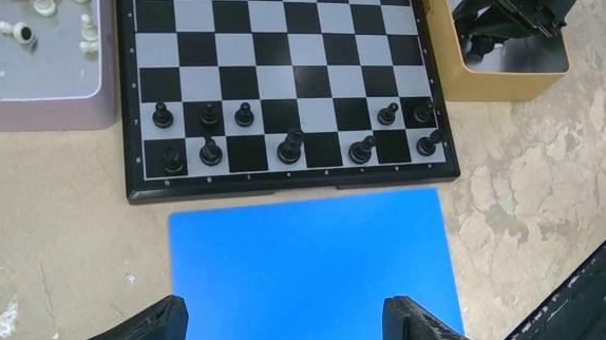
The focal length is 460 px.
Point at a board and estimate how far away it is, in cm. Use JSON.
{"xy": [289, 42], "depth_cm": 39.6}
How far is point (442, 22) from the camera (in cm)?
41.2
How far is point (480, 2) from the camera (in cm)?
39.0
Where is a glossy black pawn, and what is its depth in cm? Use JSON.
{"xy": [361, 148], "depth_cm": 37.7}
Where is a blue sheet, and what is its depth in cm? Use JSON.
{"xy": [289, 269], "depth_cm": 36.1}
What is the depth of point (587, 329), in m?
0.408
